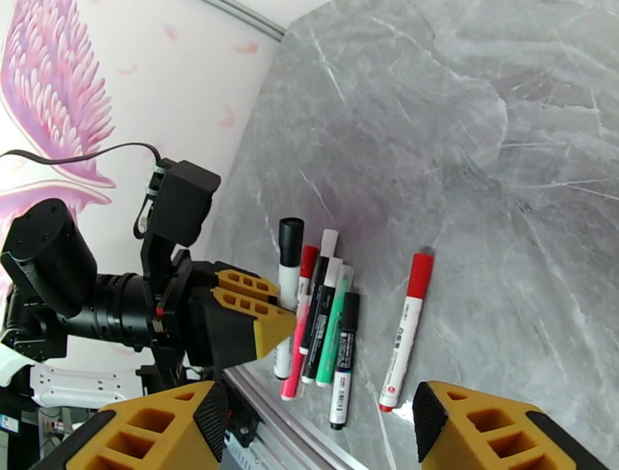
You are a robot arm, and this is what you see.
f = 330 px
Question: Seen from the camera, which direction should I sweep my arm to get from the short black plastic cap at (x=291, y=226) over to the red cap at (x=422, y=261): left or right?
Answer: right

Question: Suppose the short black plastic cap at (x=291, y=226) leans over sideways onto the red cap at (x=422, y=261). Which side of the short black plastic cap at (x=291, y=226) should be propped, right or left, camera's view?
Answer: right

